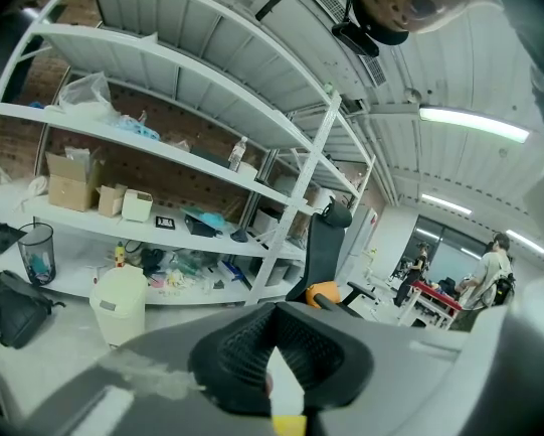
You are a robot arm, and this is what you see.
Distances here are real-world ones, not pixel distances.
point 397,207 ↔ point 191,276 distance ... 524.7 centimetres
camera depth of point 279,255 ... 116.0 centimetres
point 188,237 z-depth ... 76.4 centimetres
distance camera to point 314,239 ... 85.0 centimetres
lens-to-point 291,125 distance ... 85.6 centimetres
